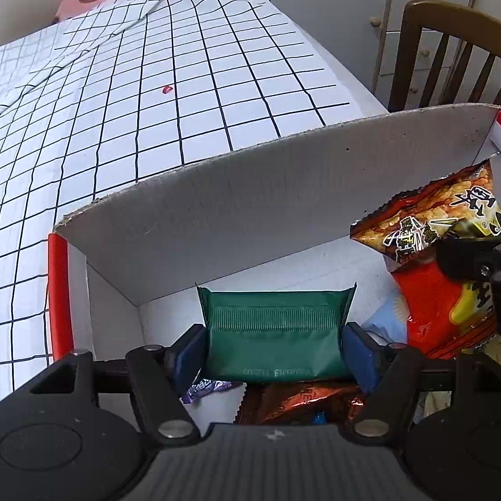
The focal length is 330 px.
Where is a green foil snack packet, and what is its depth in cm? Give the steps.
Pixel: (264, 336)
Edges: (277, 291), (278, 381)
Span in pixels = sqrt((278 - 277)^2 + (381 - 291)^2) = 90 px
Real span ≈ 4.1 cm
Distance from the camera = focal length * real span / span in pixels = 330 * 4.1 / 90 = 15.0 cm
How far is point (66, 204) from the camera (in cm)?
28.6
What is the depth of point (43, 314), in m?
0.23
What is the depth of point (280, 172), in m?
0.17
